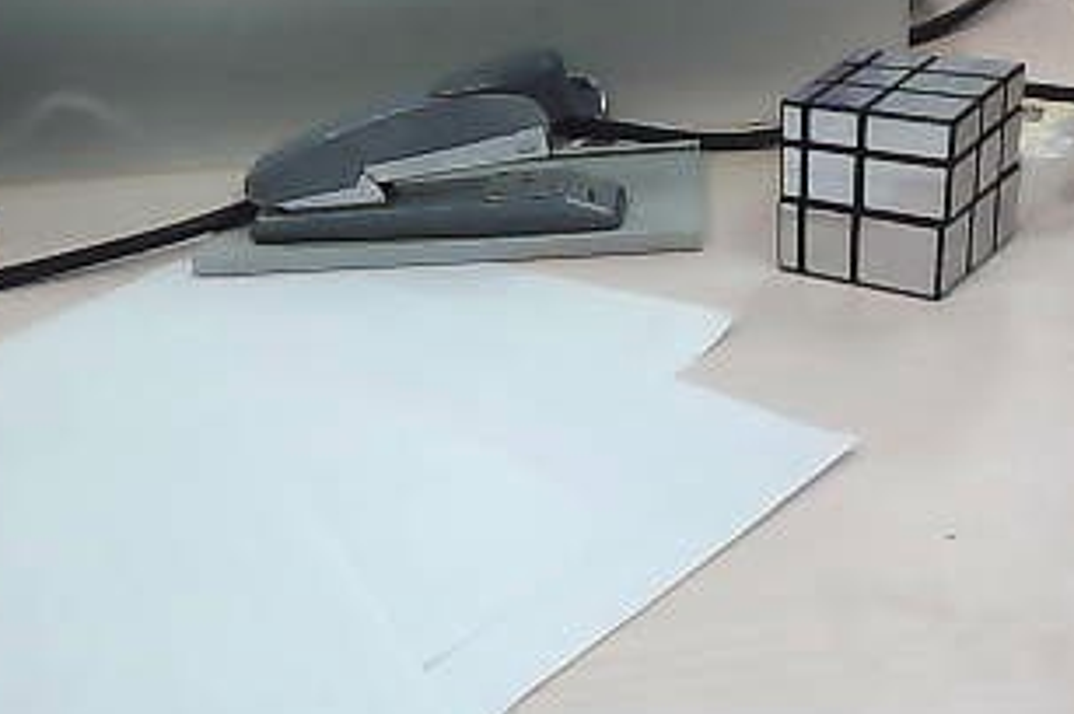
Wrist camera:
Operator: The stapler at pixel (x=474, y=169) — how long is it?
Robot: Somewhere around 15.8 cm.
